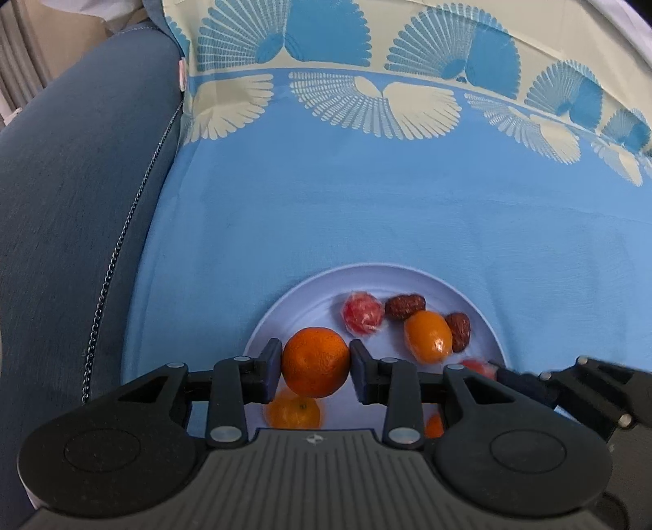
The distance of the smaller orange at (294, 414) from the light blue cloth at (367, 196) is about 23.1 cm.
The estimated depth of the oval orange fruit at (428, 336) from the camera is 20.4 cm.
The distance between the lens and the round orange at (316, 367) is 12.6 cm.
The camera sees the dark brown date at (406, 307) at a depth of 22.4 cm.
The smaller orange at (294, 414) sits 16.7 cm from the camera.
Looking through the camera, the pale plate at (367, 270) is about 23.8 cm away.
